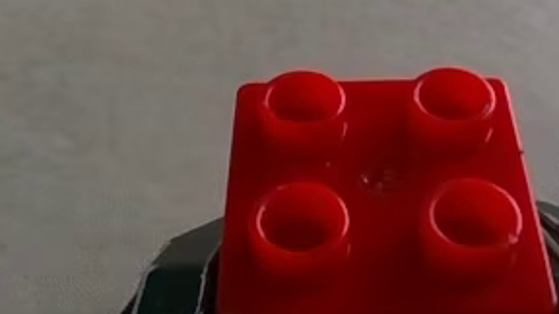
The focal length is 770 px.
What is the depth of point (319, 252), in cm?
6.8
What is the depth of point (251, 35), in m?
0.15
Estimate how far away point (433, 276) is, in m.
0.07
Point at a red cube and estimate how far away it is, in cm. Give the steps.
Location: (389, 307)
Edge pixels: (220, 267), (548, 267)
Size in pixels = 548 − 220 = 328 px
True size ≈ 3.0 cm
Distance = focal length × true size ÷ size in pixels = 770 × 3.0 ÷ 328 = 7.0 cm
